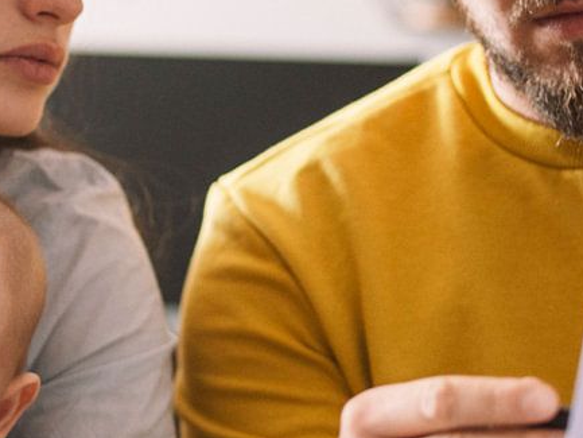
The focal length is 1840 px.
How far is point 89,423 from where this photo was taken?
136 centimetres

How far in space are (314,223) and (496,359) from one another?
181mm

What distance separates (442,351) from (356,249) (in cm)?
11

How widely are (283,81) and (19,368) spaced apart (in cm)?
129

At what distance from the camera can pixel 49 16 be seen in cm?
139

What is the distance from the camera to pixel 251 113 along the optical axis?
257cm

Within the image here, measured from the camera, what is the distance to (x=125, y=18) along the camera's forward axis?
10.8 ft

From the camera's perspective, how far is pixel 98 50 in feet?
8.67

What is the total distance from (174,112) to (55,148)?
3.20ft

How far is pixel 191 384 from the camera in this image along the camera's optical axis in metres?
1.52

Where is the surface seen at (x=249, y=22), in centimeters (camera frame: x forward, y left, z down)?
(326, 8, -35)

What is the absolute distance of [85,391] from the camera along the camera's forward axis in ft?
4.52

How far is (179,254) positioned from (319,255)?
1053 millimetres

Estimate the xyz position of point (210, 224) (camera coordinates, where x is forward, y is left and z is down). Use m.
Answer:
(1.57, 0.07, 0.00)

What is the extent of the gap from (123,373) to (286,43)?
6.31ft

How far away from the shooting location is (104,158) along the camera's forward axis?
1.89 meters

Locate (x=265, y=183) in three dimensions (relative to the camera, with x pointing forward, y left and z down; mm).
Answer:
(1554, 22, -29)

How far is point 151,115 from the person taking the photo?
2.59 m
